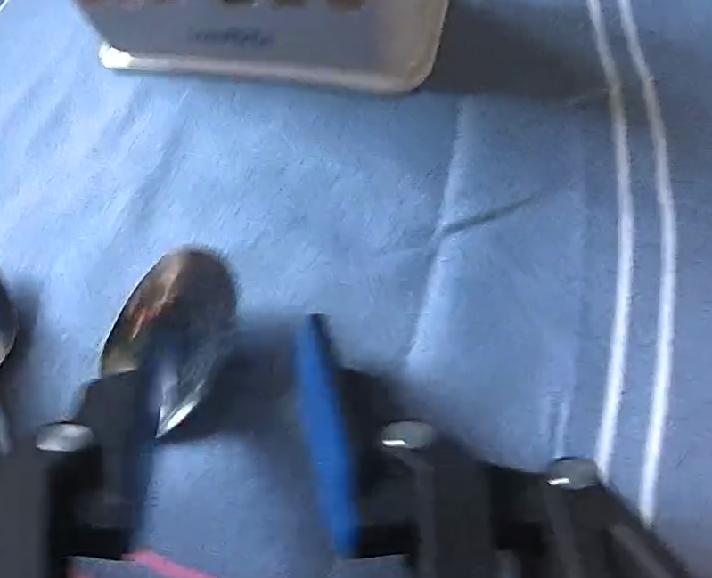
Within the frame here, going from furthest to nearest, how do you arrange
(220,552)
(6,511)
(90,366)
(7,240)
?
(7,240)
(90,366)
(220,552)
(6,511)

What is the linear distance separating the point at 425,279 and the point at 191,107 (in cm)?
10.5

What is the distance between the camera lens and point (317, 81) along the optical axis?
6.92 inches

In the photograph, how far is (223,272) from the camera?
0.13m

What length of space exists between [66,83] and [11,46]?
61mm

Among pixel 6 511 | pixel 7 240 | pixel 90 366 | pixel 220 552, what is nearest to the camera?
pixel 6 511

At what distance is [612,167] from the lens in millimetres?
152

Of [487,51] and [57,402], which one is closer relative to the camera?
[57,402]

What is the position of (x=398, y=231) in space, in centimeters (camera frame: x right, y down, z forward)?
(1.2, -1.6, 15.4)

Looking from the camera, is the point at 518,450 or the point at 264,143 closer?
the point at 518,450

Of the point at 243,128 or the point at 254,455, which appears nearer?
the point at 254,455

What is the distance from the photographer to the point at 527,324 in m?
0.14

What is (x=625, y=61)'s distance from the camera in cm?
16.6

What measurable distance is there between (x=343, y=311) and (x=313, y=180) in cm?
4.3

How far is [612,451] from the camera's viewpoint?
12.3 centimetres

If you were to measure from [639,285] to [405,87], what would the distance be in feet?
0.31

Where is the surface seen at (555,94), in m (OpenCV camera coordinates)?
(0.068, -0.060, 0.165)

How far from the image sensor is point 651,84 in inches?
6.36

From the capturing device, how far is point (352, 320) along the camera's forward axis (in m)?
0.14

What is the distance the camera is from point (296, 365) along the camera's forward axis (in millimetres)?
141

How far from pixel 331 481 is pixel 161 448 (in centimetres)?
7.1

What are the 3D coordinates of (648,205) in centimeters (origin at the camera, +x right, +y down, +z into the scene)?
(8.8, -2.0, 14.6)

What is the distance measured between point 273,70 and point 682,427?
170mm
